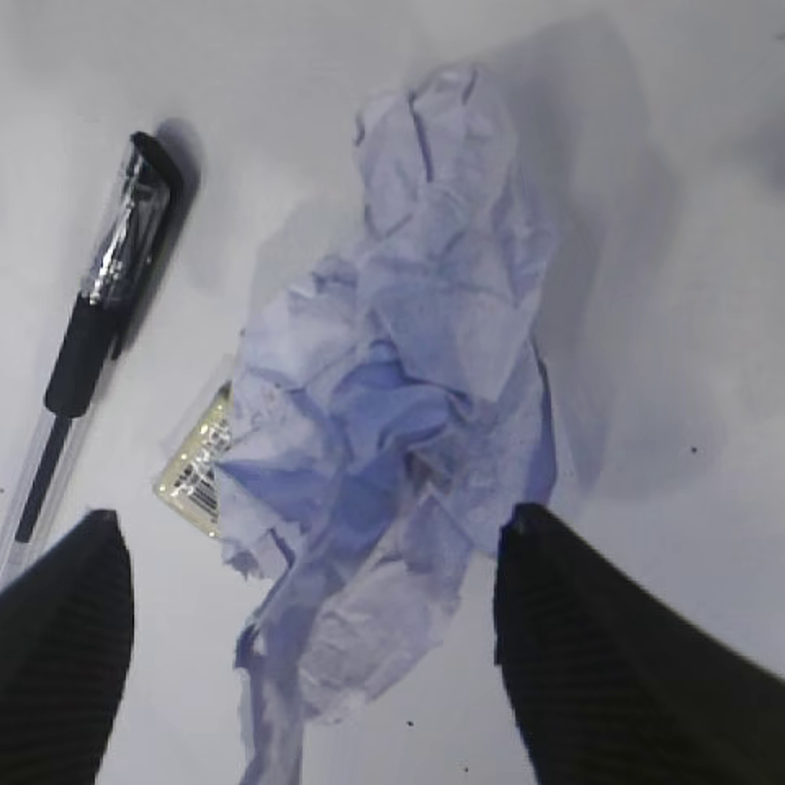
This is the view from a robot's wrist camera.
Input: Work out how far the pen located at x=113, y=287 is from the camera's viewpoint. (Unit: millimetres) Roughly is fine.
Output: Roughly 177 mm.
Input: The pen located at x=113, y=287 sits on which side of the fingers, left or right?
Output: Left.
Input: wrist view, how much up or down to line the jaws with the pen located at x=113, y=287? (Unit: millimetres) Roughly is fine.
Output: Up 15 mm.
